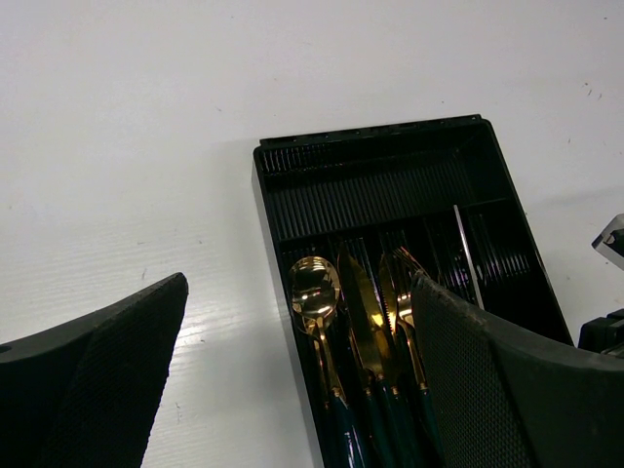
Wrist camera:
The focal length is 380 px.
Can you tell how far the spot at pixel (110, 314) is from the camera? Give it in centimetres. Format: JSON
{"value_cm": 10.1}

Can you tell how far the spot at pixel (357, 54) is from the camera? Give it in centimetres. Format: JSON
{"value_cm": 39.9}

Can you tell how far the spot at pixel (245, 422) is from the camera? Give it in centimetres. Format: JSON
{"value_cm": 28.4}

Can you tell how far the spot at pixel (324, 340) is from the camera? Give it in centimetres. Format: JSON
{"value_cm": 27.7}

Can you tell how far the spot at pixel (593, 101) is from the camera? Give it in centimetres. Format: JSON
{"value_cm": 44.9}

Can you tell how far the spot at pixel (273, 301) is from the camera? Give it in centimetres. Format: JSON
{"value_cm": 31.3}

